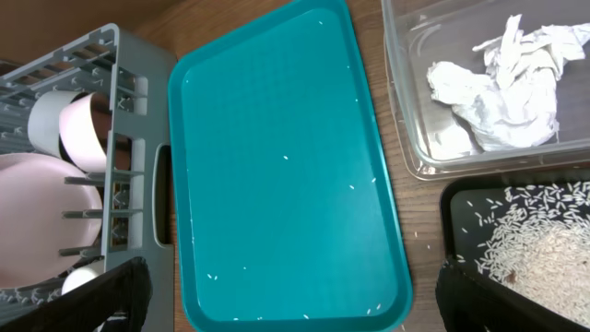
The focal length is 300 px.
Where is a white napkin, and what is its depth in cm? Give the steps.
Position in the image: (502, 98)
Edges: (497, 38), (554, 132)
Span in pixels = √((554 - 497)² + (132 - 38)²) = 110 px
Physical span ≈ 10.1 cm
Depth = focal length × physical span / span in pixels = 300 × 10.1 / 110 = 27.5 cm
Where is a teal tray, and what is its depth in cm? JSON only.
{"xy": [293, 263], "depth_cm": 36.2}
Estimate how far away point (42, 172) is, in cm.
44.7
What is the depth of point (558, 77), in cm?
25.7
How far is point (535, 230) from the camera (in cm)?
26.6
